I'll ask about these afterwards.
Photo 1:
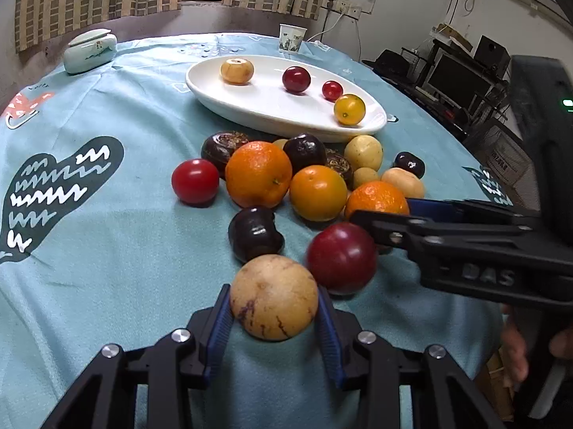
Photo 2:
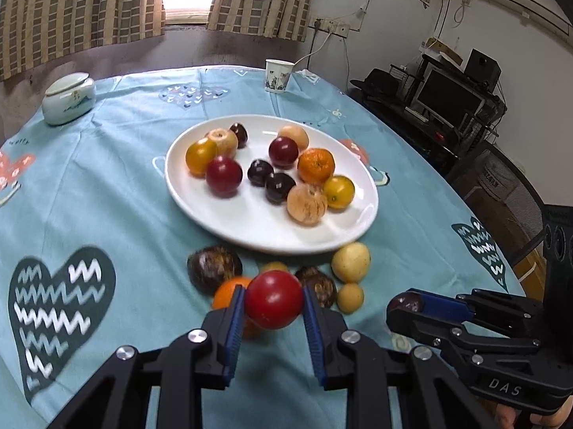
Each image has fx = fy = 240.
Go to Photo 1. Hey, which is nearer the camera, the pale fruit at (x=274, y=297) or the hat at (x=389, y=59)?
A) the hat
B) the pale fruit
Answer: B
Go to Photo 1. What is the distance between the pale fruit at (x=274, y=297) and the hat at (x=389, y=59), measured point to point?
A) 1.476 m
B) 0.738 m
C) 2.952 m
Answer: A
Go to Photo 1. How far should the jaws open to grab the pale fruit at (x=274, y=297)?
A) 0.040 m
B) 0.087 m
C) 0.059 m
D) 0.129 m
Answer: A
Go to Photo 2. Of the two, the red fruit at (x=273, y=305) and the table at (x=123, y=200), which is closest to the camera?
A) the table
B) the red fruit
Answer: B
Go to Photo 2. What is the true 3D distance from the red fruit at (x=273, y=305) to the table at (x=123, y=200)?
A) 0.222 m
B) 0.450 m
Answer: A
